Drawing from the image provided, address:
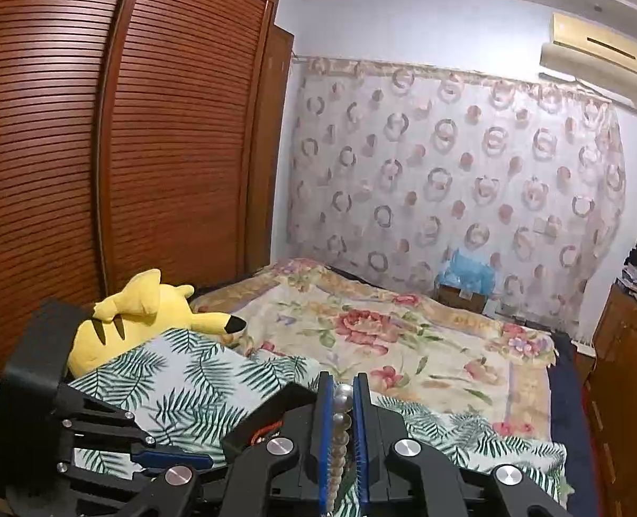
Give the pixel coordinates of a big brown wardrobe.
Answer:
[79, 131]

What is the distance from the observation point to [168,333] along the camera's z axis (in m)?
0.556

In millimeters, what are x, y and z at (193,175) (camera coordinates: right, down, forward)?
(-488, -335, 1192)

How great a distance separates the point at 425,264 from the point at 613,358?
138.3 cm

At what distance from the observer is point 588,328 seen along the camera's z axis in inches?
61.54

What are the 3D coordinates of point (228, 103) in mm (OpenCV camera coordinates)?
(-383, -660, 1228)

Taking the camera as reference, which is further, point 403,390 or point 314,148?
point 314,148

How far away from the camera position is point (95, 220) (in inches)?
34.68

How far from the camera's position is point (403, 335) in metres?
1.172

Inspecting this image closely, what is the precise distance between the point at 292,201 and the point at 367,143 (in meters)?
0.738

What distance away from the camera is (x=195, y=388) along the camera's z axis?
0.429m

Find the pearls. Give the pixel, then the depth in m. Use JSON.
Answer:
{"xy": [341, 422], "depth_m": 0.103}

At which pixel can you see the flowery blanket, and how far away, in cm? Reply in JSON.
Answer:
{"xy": [371, 338], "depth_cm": 113.8}

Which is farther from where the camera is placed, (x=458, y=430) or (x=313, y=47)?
(x=313, y=47)

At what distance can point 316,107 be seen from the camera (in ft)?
7.349

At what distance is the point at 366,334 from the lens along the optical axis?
1164 millimetres

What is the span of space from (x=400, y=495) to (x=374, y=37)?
8.287 ft

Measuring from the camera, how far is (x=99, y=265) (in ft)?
3.046

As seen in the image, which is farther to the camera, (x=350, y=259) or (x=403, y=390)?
(x=350, y=259)

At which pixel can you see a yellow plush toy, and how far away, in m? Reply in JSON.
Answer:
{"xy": [143, 311], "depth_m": 0.747}

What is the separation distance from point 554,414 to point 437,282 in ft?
4.272
